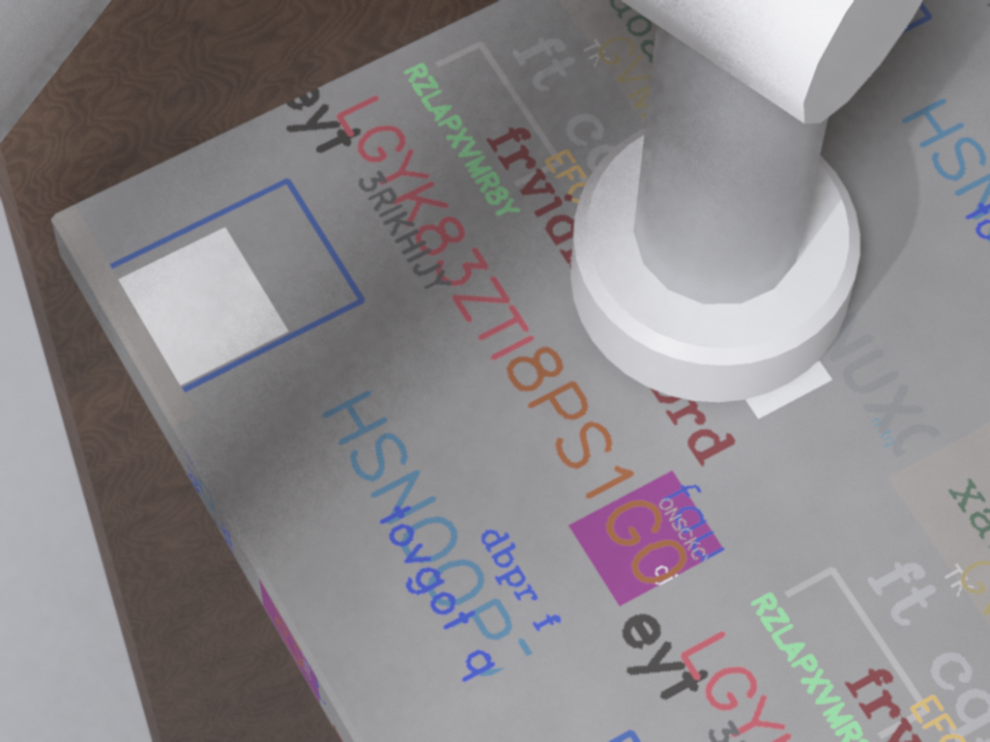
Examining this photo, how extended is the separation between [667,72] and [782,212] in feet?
0.24

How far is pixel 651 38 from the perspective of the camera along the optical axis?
1.03 meters

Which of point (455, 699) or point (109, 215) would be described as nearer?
point (455, 699)

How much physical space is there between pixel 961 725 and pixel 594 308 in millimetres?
173

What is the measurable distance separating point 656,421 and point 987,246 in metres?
0.13

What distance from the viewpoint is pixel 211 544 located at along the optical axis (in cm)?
129.3

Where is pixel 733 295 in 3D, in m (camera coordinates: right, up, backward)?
(0.074, 0.024, -0.939)

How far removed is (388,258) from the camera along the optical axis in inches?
38.94

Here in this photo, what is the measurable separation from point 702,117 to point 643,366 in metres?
0.13

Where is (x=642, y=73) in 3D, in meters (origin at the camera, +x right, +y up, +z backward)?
(0.050, 0.101, -1.021)

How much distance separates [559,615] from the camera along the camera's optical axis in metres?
0.94

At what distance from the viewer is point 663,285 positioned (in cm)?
94.7

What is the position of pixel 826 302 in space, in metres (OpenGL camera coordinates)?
(0.104, 0.021, -0.945)

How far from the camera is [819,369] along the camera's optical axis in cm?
97.3

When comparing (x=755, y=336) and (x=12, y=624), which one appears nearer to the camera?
(x=755, y=336)

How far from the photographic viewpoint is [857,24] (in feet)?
2.57

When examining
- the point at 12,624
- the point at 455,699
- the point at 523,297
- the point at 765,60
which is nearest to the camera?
the point at 765,60

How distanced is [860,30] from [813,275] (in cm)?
16.9

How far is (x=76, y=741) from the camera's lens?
1722mm

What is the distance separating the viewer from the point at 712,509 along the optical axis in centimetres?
95.1

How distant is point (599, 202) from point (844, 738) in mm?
186

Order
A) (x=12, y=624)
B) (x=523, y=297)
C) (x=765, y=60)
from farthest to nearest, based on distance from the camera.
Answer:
(x=12, y=624) → (x=523, y=297) → (x=765, y=60)
